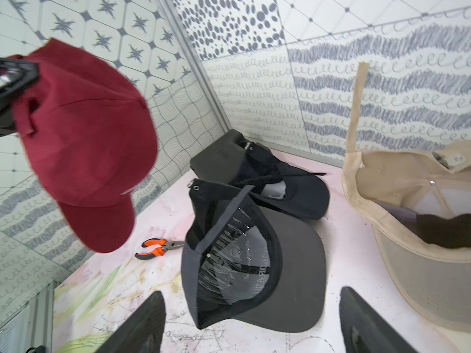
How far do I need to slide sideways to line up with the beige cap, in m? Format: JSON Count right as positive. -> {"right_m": 0.330}
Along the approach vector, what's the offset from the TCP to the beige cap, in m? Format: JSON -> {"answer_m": 0.224}
